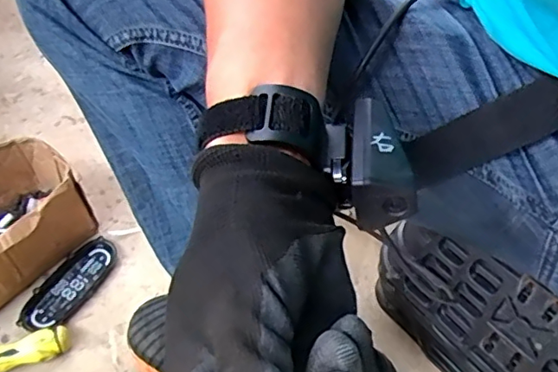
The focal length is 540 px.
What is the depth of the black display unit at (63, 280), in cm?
63.4
